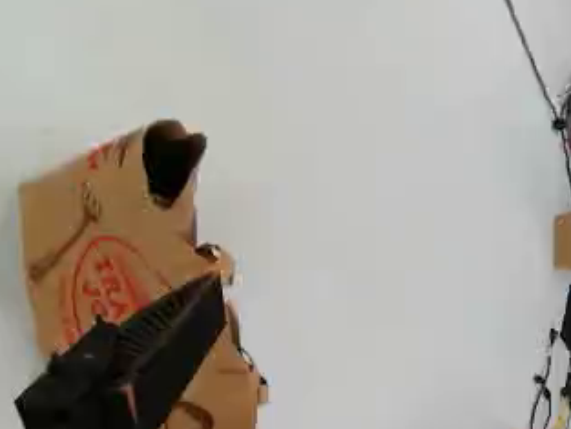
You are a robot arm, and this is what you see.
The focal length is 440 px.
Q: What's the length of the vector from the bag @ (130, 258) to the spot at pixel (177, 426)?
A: 0.179 meters
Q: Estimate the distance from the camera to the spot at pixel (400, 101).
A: 0.974 meters
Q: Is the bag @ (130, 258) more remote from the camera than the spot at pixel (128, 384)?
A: yep
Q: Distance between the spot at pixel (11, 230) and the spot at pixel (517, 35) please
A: 1.342 meters
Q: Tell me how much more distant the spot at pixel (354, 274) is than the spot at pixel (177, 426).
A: 0.448 meters
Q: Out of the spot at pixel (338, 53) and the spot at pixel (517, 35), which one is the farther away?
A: the spot at pixel (517, 35)
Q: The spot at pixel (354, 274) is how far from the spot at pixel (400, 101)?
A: 0.411 meters
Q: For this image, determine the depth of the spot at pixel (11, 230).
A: 0.634 meters
